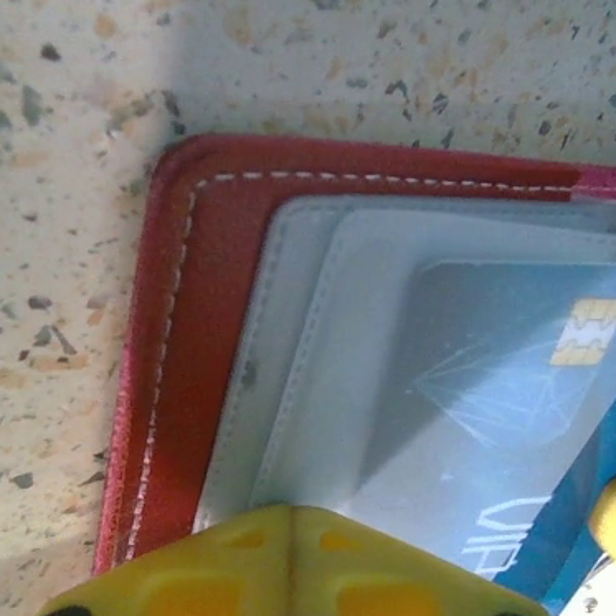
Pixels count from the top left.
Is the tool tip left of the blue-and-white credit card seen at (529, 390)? yes
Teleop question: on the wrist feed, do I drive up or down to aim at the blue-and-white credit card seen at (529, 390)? up
